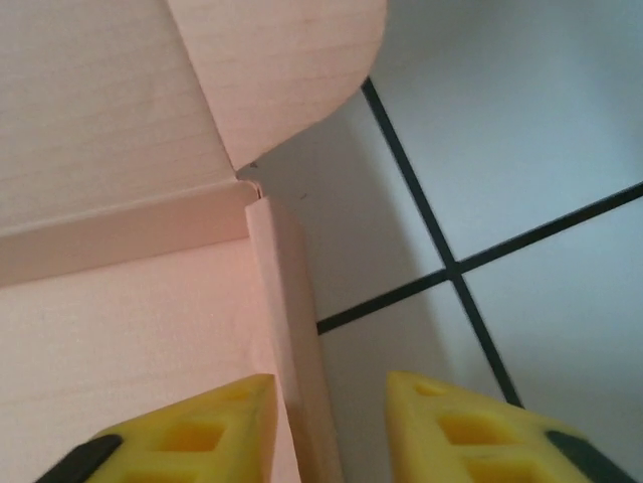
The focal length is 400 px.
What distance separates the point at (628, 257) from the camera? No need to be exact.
~11 centimeters

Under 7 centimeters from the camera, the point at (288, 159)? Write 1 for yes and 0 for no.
0

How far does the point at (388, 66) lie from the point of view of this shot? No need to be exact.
~13 centimeters

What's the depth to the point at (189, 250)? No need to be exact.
~13 centimeters

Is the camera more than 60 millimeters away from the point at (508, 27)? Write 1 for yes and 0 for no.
1

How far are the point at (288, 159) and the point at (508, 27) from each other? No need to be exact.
~8 centimeters

